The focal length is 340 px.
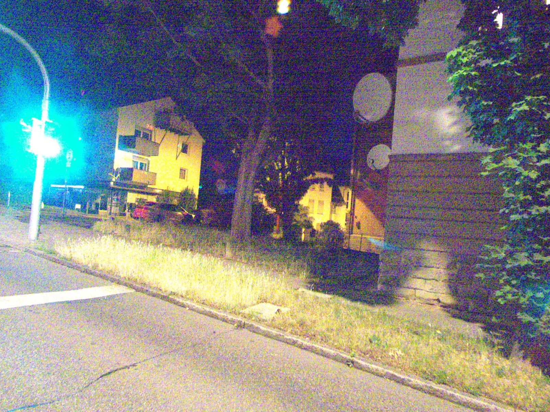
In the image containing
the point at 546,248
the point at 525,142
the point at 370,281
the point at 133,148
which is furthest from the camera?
the point at 133,148

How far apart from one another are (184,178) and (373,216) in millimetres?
22760

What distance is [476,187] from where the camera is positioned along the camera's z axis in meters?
6.63

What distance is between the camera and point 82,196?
102 feet

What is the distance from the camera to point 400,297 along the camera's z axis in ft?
23.3

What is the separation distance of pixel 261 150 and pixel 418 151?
567 cm

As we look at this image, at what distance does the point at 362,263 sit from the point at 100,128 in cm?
2781

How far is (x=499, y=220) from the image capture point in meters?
6.40

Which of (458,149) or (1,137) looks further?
(1,137)

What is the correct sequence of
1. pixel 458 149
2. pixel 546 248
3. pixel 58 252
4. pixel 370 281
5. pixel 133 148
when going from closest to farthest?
pixel 546 248 < pixel 458 149 < pixel 58 252 < pixel 370 281 < pixel 133 148

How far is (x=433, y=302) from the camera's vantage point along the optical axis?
22.3 ft

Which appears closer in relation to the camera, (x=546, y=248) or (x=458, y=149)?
(x=546, y=248)

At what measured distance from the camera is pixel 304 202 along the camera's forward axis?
4143 cm

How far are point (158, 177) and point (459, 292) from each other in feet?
101

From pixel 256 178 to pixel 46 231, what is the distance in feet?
23.7

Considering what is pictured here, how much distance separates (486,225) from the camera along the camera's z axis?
6493 mm

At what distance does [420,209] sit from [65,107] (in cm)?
3849

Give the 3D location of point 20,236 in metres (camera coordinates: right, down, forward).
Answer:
(-7.29, 0.84, 9.47)

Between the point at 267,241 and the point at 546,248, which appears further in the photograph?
the point at 267,241

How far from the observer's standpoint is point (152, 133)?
3229cm

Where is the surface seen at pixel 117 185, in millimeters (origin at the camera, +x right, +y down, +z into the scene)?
(-15794, -1982, 33559)

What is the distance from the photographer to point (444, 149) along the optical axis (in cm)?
701

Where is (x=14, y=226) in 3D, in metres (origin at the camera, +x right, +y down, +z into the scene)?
(-8.93, 0.67, 11.35)
